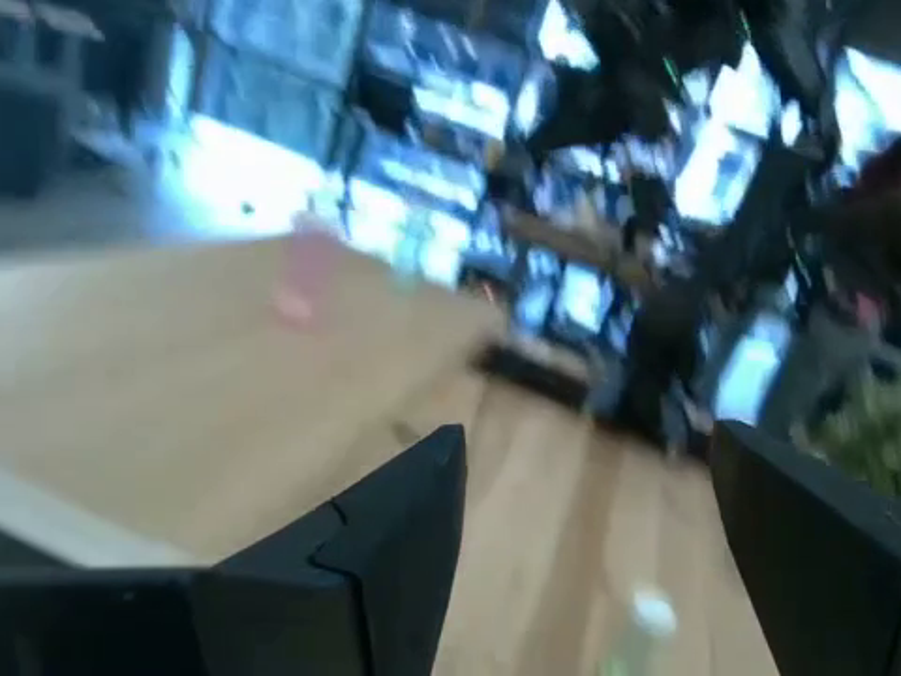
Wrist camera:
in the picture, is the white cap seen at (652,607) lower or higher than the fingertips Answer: lower
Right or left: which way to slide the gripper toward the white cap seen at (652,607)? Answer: right
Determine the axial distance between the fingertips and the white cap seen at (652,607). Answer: 18.4 centimetres
